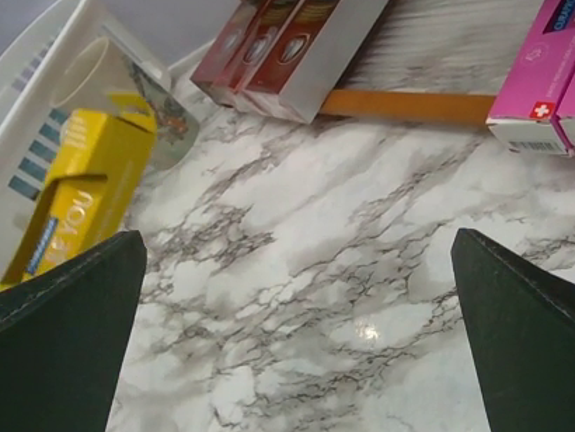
<question>the depth at the spot at pixel column 518, row 162?
a. 0.545 m
b. 0.331 m</question>
<answer>b. 0.331 m</answer>
<question>what depth is the spot at pixel column 49, row 239 at
a. 0.294 m
b. 0.610 m</question>
<answer>a. 0.294 m</answer>
<question>Next, the distance between the spot at pixel column 539, row 299 and the spot at pixel column 49, row 239.
a. 0.261 m
b. 0.548 m</question>
<answer>a. 0.261 m</answer>
<question>The spot at pixel column 539, row 299 and the spot at pixel column 31, row 178: which of them is farther from the lens?
a. the spot at pixel column 539, row 299
b. the spot at pixel column 31, row 178</question>
<answer>b. the spot at pixel column 31, row 178</answer>
<question>What's the depth to the spot at pixel column 490, row 61?
a. 0.385 m
b. 0.815 m
c. 0.182 m</question>
<answer>a. 0.385 m</answer>
<question>quick q: the spot at pixel column 341, row 316 under 0.2 m from the cam?
a. No
b. Yes</question>
<answer>a. No</answer>
<question>What's the depth of the spot at pixel column 435, row 373 in this frame?
a. 0.171 m
b. 0.304 m</question>
<answer>b. 0.304 m</answer>
<question>Tell me how far it is between the spot at pixel column 490, row 61 and the spot at pixel column 31, row 178.
a. 2.701 m
b. 1.510 m
c. 0.472 m
d. 0.845 m</question>
<answer>c. 0.472 m</answer>
